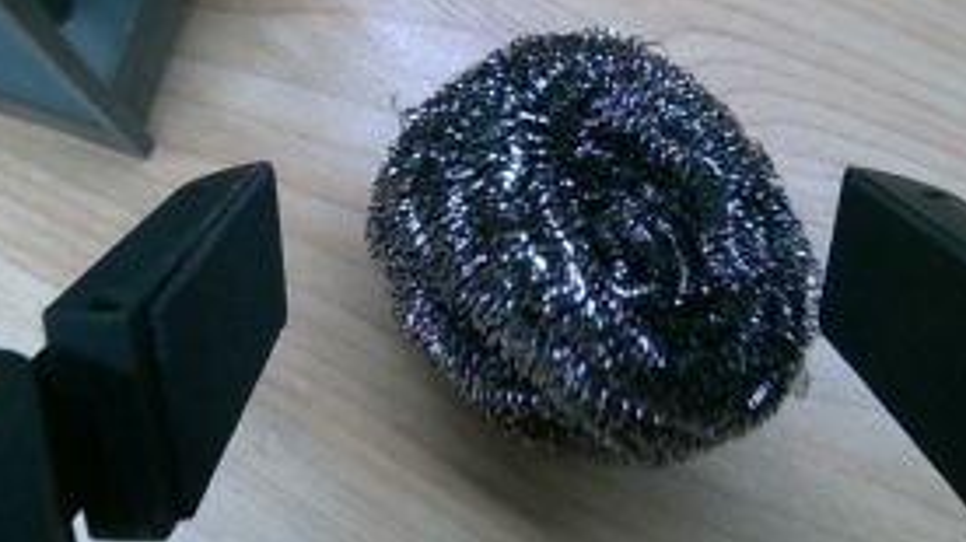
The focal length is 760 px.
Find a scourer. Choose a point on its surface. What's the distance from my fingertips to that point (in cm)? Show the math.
Where the fingertips would meet: pixel (552, 229), depth: about 11.2 cm
Scourer: pixel (582, 229), depth: about 10.9 cm
Forward = object depth - fingertip depth = 10.9 - 11.2 = -0.3 cm
Right of the fingertips: about 0.4 cm
Down from the fingertips: about 0.0 cm
Straight-line distance = sqrt(forward^2 + right^2 + down^2) = sqrt((-0.3)^2 + 0.4^2 + 0.0^2) = 0.5 cm
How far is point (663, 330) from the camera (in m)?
0.104
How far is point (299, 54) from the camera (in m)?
0.158
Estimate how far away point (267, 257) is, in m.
0.095
